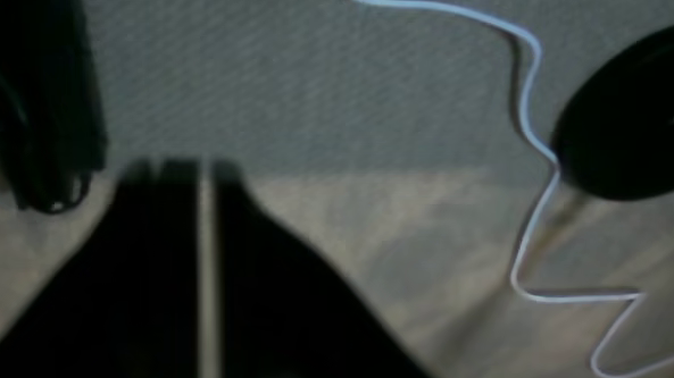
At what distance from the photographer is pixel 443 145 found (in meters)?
0.777

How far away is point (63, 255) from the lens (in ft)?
2.459

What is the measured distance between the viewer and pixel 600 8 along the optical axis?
27.79 inches

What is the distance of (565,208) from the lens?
88.1 cm

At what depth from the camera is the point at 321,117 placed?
71.1 centimetres

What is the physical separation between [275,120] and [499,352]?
0.601 metres

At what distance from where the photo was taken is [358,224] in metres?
0.825

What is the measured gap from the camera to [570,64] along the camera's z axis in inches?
29.21

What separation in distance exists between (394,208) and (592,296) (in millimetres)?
387

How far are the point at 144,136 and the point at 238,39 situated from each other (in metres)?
0.149

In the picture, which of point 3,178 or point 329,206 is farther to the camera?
point 329,206

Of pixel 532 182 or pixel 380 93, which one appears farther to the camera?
pixel 532 182

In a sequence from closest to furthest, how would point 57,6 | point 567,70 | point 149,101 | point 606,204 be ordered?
point 57,6 < point 149,101 < point 567,70 < point 606,204

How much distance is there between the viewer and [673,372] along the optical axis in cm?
120.1

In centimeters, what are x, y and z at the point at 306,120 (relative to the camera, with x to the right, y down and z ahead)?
(-3.8, -7.4, 70.9)

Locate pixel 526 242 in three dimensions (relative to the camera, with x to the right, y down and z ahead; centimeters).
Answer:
(24.6, 7.6, 91.0)

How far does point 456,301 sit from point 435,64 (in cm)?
40.2

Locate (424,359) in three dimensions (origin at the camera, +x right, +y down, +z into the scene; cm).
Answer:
(13.6, 27.8, 104.1)

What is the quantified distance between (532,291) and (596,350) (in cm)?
22.3

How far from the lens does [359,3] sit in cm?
64.1

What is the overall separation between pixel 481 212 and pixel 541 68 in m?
0.203

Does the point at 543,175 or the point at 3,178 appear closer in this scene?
the point at 3,178

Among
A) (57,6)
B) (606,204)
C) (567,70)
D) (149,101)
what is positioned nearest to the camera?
(57,6)
